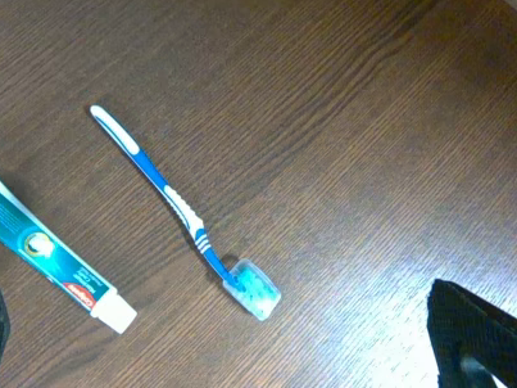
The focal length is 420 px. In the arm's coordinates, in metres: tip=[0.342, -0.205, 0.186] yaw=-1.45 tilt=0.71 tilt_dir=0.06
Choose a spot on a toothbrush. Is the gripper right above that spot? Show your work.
Toothbrush: pixel (248, 284)
Spot straight below the gripper: (189, 285)
Error right in the picture ~ 0.038 m
Error up in the picture ~ 0.001 m
Picture right, in the arm's axes = (cos(yaw), sin(yaw)) = (cos(-1.45), sin(-1.45)) = (0.121, -0.993)
Picture up, in the arm's axes = (-sin(yaw), cos(yaw)) = (0.993, 0.121)
Move = error right * picture right + error up * picture up = 0.038 * (0.121, -0.993) + 0.001 * (0.993, 0.121) = (0.006, -0.038) m
Target = tip + move = (0.342, -0.205) + (0.006, -0.038) = (0.348, -0.243) m
Distance to move = sqrt(0.006**2 + (-0.038)**2) = 0.038 m
Lined up (within 0.02 m)? 0.038 >= 0.02, so no
